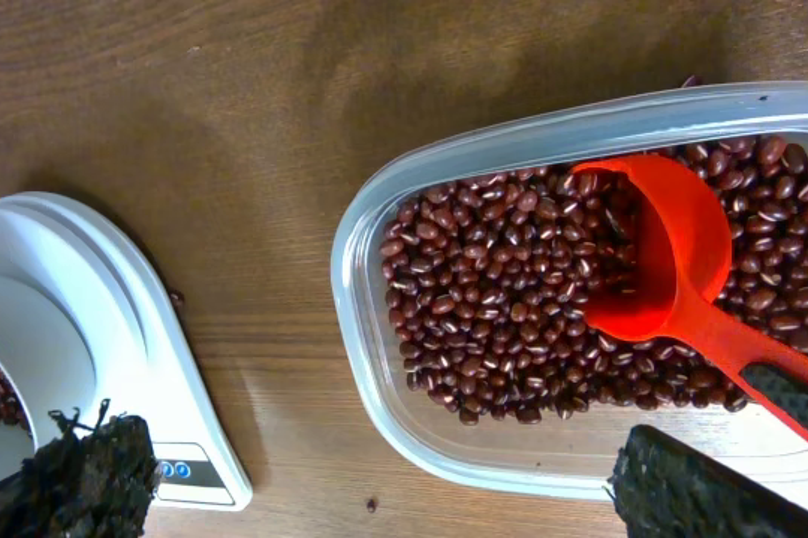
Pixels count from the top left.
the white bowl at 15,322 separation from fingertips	8.7 inches.
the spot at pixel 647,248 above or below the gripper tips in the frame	Above.
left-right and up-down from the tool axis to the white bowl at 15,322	Left by 7.0 inches / down by 1.8 inches.
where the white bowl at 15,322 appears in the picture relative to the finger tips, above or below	Above.
